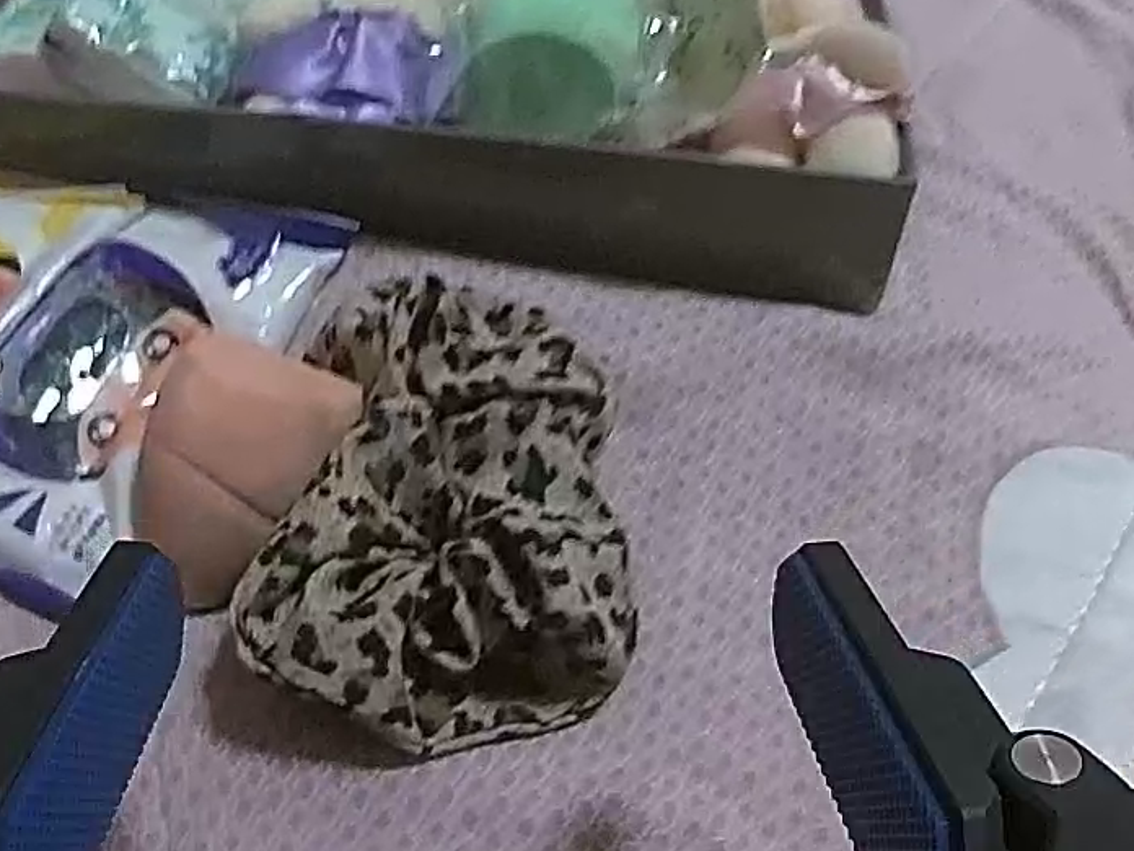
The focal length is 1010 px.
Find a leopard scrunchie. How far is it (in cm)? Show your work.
Location: (443, 582)
Opposite edges: (313, 481), (627, 579)
Size in pixels = √((627 − 313)² + (579 − 481)²) = 329 px
True size ≈ 5.6 cm
Distance from the camera = focal length × true size / size in pixels = 1010 × 5.6 / 329 = 17.2 cm
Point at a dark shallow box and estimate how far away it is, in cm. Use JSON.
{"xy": [698, 222], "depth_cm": 22.7}
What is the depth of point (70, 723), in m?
0.080
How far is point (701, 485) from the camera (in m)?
0.201
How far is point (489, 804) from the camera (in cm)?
14.9
